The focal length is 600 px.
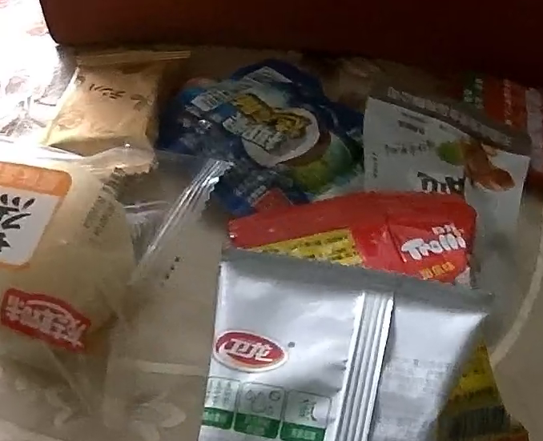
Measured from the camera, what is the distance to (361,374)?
123mm

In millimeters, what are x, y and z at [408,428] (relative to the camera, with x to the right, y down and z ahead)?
(29, 43, 118)

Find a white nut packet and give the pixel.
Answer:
(442, 162)

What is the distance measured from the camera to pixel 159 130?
8.30 inches

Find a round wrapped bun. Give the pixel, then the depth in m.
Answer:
(34, 262), 0.142 m

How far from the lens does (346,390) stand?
122 millimetres

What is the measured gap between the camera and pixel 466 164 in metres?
0.202

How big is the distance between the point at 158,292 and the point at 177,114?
2.69 inches

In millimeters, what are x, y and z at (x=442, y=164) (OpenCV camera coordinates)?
(58, -21, 200)

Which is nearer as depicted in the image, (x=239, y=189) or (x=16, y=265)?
(x=16, y=265)

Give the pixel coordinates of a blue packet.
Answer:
(258, 134)

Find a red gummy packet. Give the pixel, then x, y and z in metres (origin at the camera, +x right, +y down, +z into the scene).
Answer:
(382, 246), at (0.031, 0.007, 0.165)

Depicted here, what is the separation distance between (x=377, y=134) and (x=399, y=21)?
6.7 centimetres

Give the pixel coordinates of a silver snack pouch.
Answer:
(310, 430)

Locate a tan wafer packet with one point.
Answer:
(110, 106)

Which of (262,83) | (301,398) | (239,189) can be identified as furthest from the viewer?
(262,83)

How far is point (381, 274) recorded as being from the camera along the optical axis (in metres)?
0.133

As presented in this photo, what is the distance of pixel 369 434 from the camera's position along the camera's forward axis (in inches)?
4.64

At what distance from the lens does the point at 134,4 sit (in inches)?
9.26

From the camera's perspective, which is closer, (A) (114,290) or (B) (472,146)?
(A) (114,290)

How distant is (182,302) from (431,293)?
0.269 ft

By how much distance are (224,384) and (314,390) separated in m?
0.020

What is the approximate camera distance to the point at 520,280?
193 millimetres
